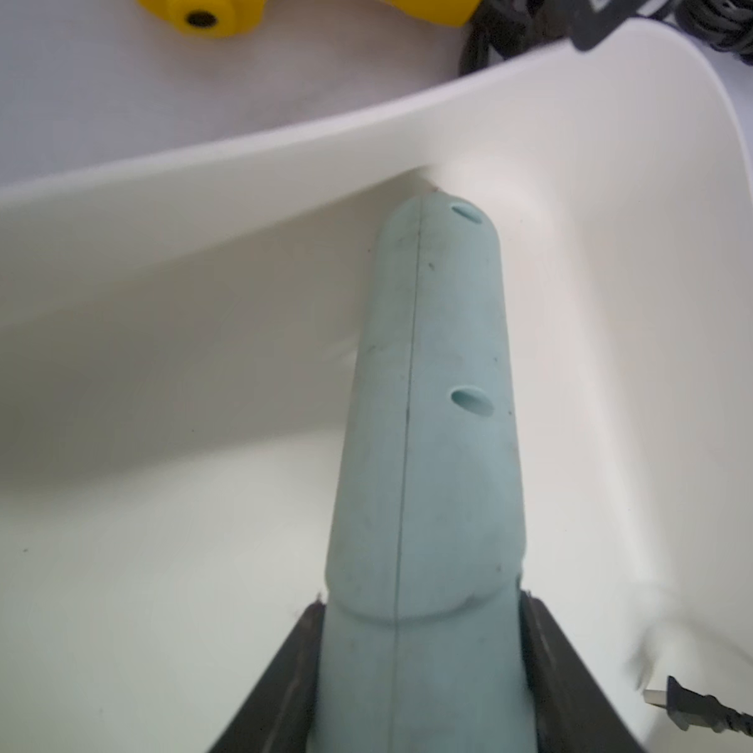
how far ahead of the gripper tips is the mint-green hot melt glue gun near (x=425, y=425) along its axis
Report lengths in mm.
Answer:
Around 8 mm to go.
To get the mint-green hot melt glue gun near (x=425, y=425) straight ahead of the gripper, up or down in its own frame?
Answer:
The gripper should go up.
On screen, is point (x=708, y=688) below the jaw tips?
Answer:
Yes.
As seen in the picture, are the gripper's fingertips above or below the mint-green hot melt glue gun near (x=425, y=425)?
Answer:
The gripper's fingertips appear below the mint-green hot melt glue gun near (x=425, y=425) in the picture.
